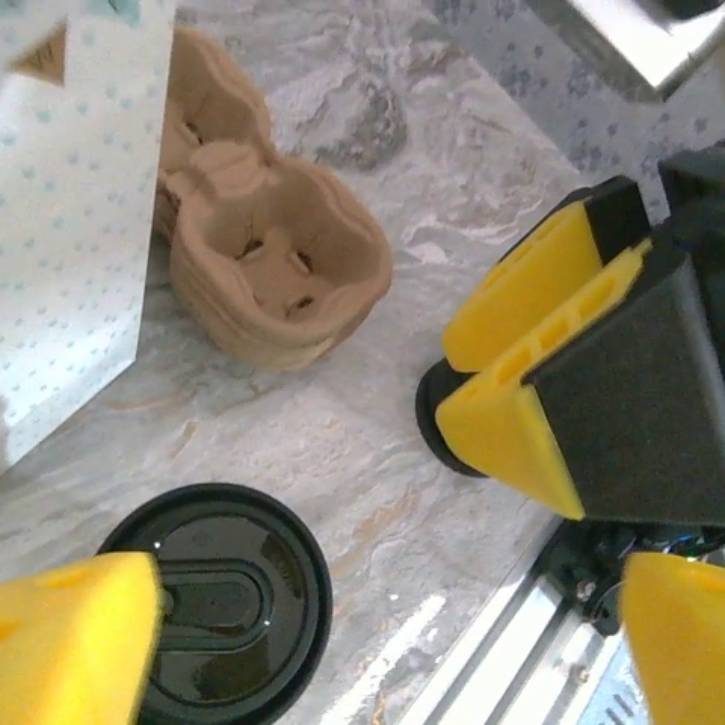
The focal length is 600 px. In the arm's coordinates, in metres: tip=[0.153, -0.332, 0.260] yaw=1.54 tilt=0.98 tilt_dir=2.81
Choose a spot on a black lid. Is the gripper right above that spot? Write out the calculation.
Black lid: at (246, 588)
Where the gripper would land: (233, 626)
Gap right in the image ≈ 0.003 m
Gap up in the image ≈ 0.013 m
Image right, in the arm's axes = (cos(yaw), sin(yaw)) = (cos(1.54), sin(1.54)) = (0.031, 1.000)
Image up, in the arm's axes = (-sin(yaw), cos(yaw)) = (-1.000, 0.031)
Move = gap right * image right + gap up * image up = 0.003 * (0.031, 1.000) + 0.013 * (-1.000, 0.031) = (-0.013, 0.003) m
New position = tip + move = (0.153, -0.332) + (-0.013, 0.003) = (0.140, -0.329) m
Distance to move = sqrt((-0.013)^2 + 0.003^2) = 0.013 m
Lined up (within 0.02 m)? 0.013 < 0.02, so yes
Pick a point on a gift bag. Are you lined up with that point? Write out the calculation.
Gift bag: at (29, 101)
Where the gripper would land: (233, 626)
Gap right in the image ≈ -0.080 m
Gap up in the image ≈ 0.109 m
Image right, in the arm's axes = (cos(yaw), sin(yaw)) = (cos(1.54), sin(1.54)) = (0.031, 1.000)
Image up, in the arm's axes = (-sin(yaw), cos(yaw)) = (-1.000, 0.031)
Move = gap right * image right + gap up * image up = -0.080 * (0.031, 1.000) + 0.109 * (-1.000, 0.031) = (-0.111, -0.077) m
New position = tip + move = (0.153, -0.332) + (-0.111, -0.077) = (0.042, -0.409) m
Distance to move = sqrt((-0.111)^2 + (-0.077)^2) = 0.135 m
Lined up (within 0.02 m)? 0.135 >= 0.02, so no
